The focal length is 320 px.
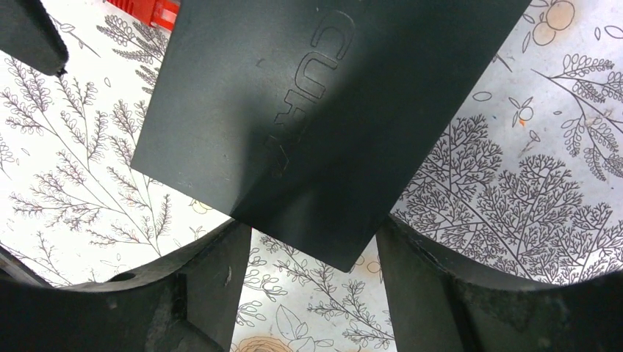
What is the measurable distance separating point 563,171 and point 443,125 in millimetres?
72

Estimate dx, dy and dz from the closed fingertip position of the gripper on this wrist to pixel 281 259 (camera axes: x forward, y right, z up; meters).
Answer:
(0.015, -0.016, -0.023)

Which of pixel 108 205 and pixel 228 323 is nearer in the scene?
pixel 228 323

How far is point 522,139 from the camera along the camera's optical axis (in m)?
0.134

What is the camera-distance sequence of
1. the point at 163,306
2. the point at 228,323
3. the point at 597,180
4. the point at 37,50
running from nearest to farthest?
the point at 163,306, the point at 37,50, the point at 228,323, the point at 597,180

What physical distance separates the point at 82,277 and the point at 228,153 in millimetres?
134

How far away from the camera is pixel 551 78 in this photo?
125 millimetres

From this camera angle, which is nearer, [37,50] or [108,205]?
[37,50]

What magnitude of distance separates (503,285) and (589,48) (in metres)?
0.114

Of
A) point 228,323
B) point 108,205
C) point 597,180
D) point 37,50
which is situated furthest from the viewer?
point 108,205

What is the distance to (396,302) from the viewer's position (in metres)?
0.112

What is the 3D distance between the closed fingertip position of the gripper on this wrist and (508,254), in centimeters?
9.7

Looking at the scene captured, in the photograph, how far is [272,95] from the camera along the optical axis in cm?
11.2

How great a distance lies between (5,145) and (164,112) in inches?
4.08

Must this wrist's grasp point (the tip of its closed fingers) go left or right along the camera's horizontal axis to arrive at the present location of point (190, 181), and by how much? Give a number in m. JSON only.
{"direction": "left", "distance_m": 0.048}

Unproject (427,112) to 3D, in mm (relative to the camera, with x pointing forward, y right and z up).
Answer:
(108, 38, 23)

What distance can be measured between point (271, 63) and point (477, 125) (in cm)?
8.9

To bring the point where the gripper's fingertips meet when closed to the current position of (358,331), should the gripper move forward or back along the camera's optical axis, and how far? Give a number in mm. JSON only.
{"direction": "forward", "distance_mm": 28}

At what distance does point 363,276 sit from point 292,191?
0.070 meters

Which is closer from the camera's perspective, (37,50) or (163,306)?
(163,306)

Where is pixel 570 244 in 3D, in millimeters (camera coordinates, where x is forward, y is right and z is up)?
(149, 121, -31)

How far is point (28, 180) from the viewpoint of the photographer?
0.527ft

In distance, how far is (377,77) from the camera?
106 mm

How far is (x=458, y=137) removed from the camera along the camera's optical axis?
0.446 feet

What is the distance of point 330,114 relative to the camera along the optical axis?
0.368ft

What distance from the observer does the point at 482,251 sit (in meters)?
0.154

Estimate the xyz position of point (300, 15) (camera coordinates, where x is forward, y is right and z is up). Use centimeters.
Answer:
(10.2, -0.4, 5.3)
